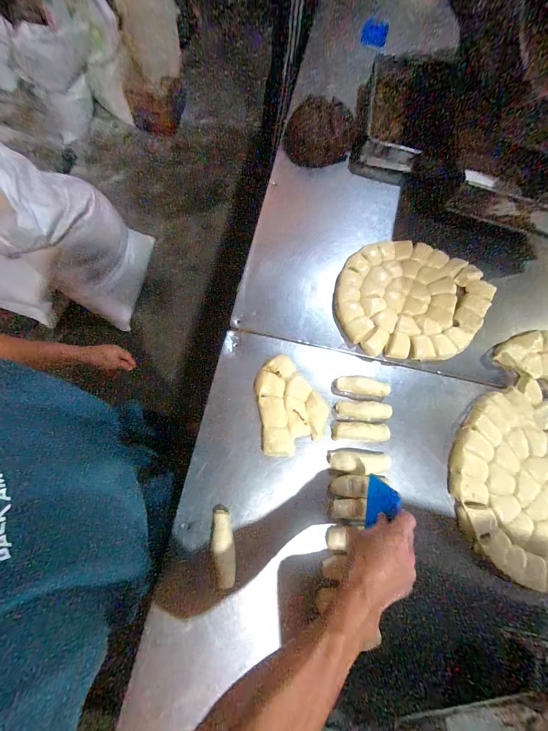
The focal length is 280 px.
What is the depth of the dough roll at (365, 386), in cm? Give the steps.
Endpoints: (332, 384), (390, 389)
Real span ≈ 11.5 cm
Apparent span = sqrt((390 - 332)^2 + (389 - 384)^2) = 58 px
Depth = focal length * real span / apparent span = 280 * 11.5 / 58 = 55.5 cm
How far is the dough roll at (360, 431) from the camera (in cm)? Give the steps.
Endpoints: (331, 430), (390, 433)
Real span ≈ 11.1 cm
Apparent span = sqrt((390 - 331)^2 + (433 - 430)^2) = 59 px
Depth = focal length * real span / apparent span = 280 * 11.1 / 59 = 52.7 cm
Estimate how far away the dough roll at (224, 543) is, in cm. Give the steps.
Endpoints: (217, 505), (228, 590)
Real span ≈ 13.9 cm
Apparent span = sqrt((228 - 217)^2 + (590 - 505)^2) = 86 px
Depth = focal length * real span / apparent span = 280 * 13.9 / 86 = 45.3 cm
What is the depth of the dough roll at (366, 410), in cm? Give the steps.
Endpoints: (333, 408), (392, 411)
Real span ≈ 11.2 cm
Apparent span = sqrt((392 - 333)^2 + (411 - 408)^2) = 59 px
Depth = focal length * real span / apparent span = 280 * 11.2 / 59 = 53.2 cm
